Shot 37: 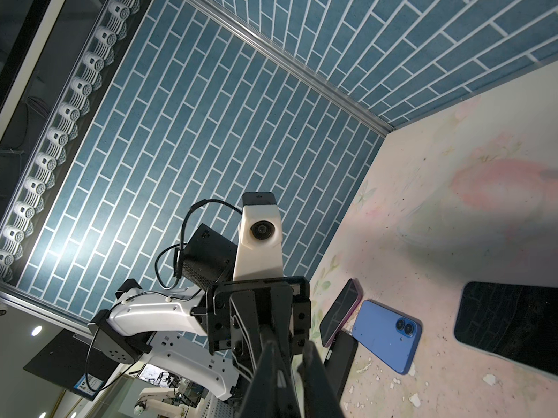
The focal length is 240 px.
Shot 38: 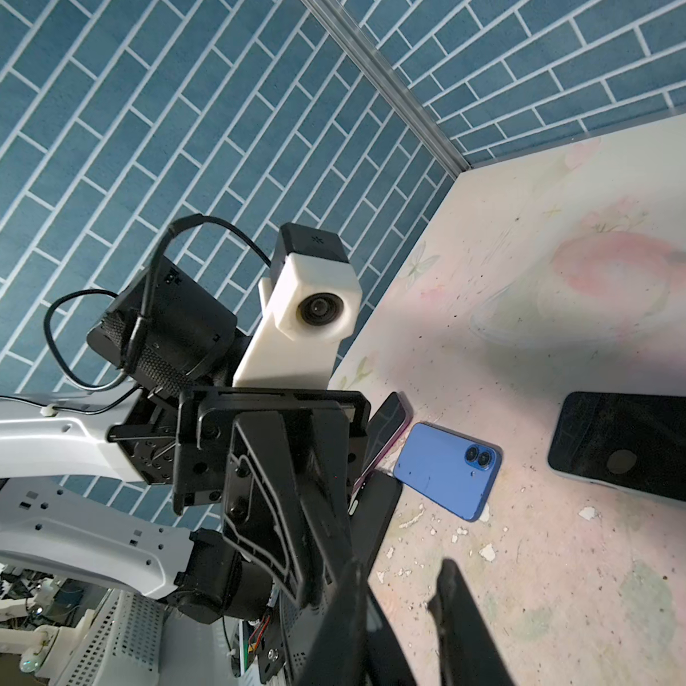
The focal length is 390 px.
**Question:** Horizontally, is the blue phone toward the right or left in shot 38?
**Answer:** right

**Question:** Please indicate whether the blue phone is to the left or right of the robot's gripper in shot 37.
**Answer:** right

